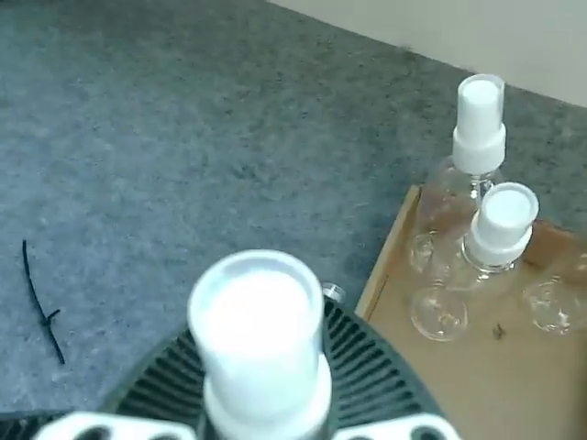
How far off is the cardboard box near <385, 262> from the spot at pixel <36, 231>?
About 27.0 centimetres
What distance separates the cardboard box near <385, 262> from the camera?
About 24.6 centimetres
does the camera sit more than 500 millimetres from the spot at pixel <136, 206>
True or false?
False
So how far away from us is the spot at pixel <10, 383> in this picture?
About 26.5 centimetres
